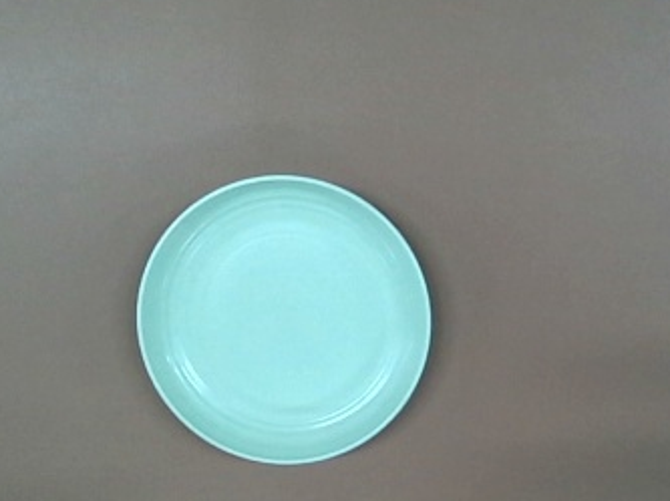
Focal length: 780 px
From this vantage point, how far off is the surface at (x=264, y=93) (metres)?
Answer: 0.543
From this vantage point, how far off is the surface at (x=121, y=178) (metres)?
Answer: 0.553
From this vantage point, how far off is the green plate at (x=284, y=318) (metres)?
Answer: 0.548
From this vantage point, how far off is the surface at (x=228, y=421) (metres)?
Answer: 0.550
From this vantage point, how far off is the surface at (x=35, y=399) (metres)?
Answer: 0.571
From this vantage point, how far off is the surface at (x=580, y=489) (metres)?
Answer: 0.550
